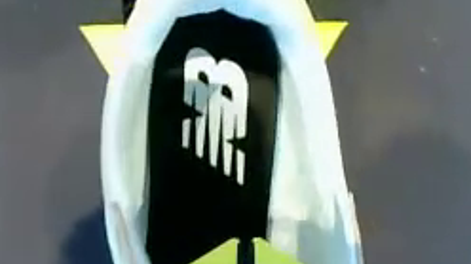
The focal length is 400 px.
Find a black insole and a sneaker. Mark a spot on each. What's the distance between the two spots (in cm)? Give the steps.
Black insole: pixel (213, 101), depth ≈ 17.6 cm
Sneaker: pixel (223, 154), depth ≈ 17.8 cm
Gap across the image ≈ 2.4 cm
Depth gap = 17.8 - 17.6 = 0.2 cm
Distance = √(gap across the image² + depth gap²) = √(2.4² + 0.2²) = 2.4 cm
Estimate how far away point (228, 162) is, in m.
0.178
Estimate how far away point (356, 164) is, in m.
0.228
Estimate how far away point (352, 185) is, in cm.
22.7
